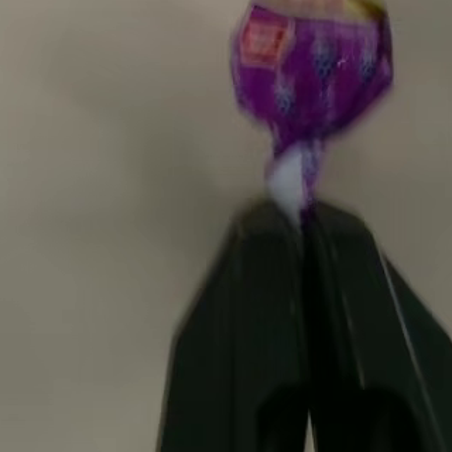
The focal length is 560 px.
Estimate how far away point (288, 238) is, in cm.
7.5
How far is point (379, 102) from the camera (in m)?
0.10
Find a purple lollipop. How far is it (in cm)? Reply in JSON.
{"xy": [311, 69], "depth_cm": 8.9}
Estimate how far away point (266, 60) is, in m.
0.09
